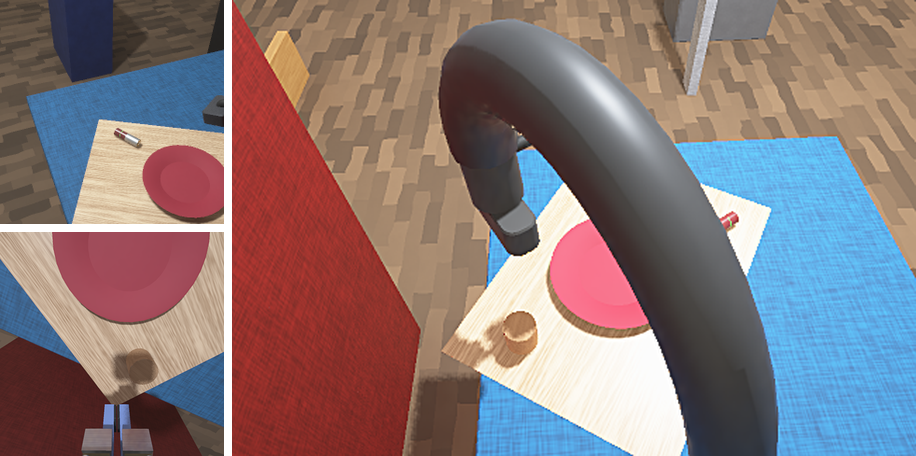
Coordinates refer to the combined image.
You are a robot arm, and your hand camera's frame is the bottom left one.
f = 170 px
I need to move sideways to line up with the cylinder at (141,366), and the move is 38 millimetres to the right.
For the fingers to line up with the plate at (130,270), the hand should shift 19 millimetres to the right.
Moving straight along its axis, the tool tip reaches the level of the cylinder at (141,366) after 106 millimetres.
